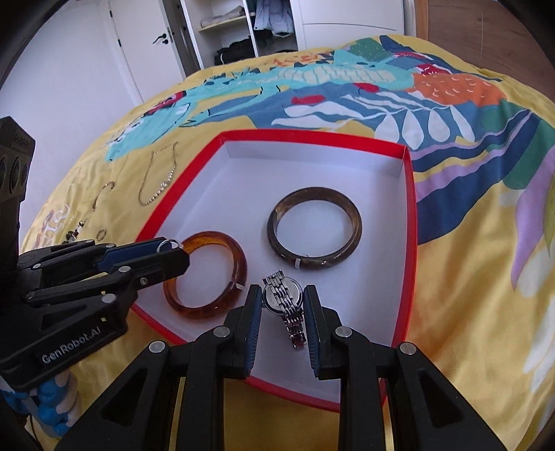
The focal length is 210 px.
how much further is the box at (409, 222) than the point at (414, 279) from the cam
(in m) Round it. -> about 0.03 meters
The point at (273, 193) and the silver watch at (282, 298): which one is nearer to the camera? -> the silver watch at (282, 298)
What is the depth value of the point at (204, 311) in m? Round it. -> about 0.14 meters
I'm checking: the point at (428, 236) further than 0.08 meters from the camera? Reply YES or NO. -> YES
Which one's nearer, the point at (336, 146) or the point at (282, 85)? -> the point at (336, 146)
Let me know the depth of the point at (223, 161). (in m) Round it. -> about 0.24 meters
